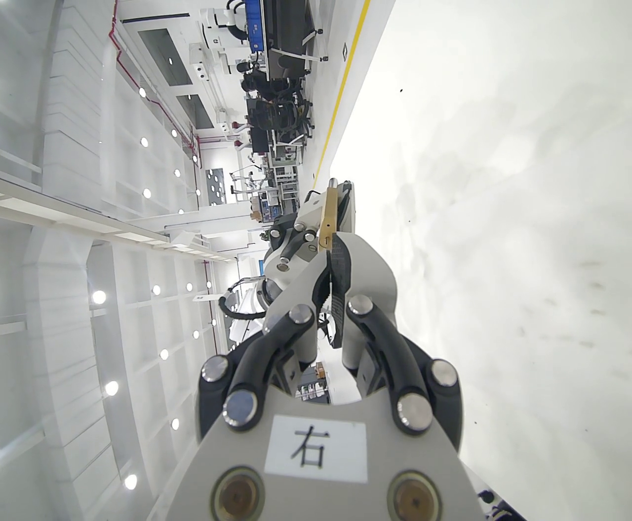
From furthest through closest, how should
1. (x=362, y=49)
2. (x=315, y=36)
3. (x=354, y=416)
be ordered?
(x=315, y=36)
(x=362, y=49)
(x=354, y=416)

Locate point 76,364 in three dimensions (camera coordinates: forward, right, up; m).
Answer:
(2.866, -3.282, -1.585)

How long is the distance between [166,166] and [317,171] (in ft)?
12.97

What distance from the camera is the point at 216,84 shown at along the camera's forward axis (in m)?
5.68

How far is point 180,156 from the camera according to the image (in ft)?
20.00

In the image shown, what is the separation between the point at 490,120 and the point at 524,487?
0.36 m

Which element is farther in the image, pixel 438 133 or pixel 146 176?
pixel 146 176

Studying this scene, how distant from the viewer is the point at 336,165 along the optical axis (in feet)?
1.92

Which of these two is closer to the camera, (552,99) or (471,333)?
(552,99)

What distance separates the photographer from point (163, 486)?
3703 millimetres

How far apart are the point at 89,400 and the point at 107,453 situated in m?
0.85

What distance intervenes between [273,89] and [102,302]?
4.39 metres

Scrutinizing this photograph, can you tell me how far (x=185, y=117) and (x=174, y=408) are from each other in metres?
7.17

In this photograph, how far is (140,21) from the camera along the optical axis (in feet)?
13.74

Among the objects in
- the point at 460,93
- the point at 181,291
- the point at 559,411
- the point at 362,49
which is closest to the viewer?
the point at 559,411

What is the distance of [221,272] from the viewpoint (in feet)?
21.75

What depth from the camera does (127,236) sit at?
3.89m

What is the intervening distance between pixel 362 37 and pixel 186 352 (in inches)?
249.34

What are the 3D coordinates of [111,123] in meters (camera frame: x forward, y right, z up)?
(3.785, -3.595, 2.155)

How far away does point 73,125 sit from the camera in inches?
122.83

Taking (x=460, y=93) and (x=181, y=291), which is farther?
(x=181, y=291)

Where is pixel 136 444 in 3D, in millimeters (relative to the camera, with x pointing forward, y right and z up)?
(3363, -2898, -3127)

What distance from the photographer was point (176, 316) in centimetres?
518.4
